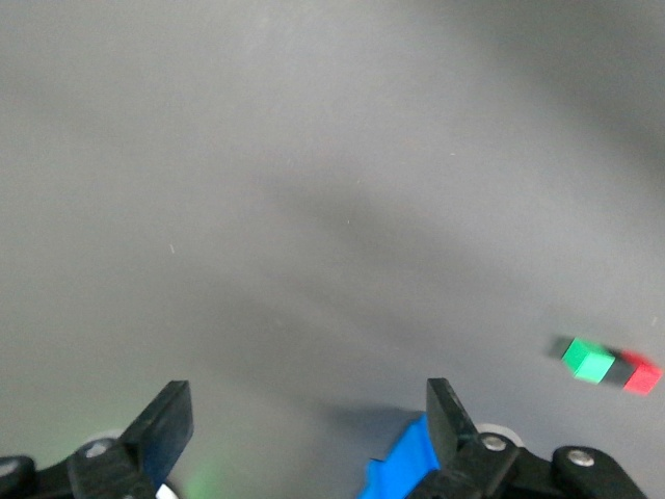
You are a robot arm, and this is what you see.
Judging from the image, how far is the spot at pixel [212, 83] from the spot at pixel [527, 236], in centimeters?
About 38.7 centimeters.
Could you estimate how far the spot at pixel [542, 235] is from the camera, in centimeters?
That's 46.8 centimeters.
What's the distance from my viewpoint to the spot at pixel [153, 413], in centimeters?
12.6 centimeters or so.
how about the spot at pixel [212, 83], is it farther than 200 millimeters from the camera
Yes
